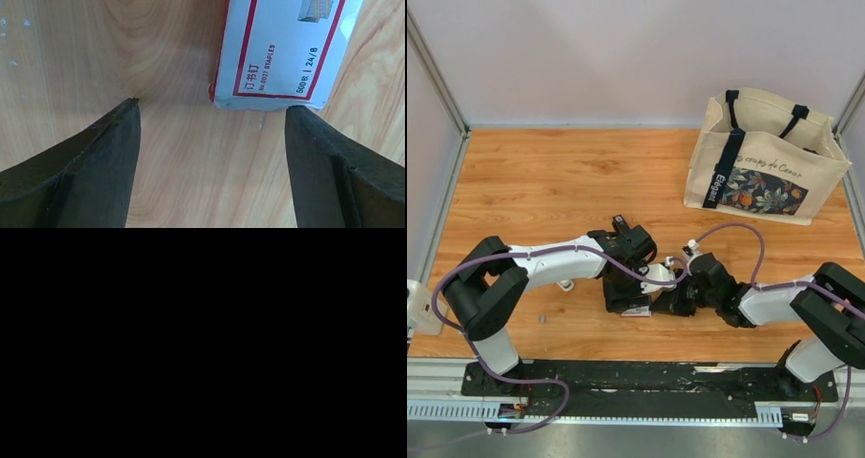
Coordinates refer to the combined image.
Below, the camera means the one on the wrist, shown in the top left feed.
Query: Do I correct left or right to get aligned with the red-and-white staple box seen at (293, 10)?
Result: right
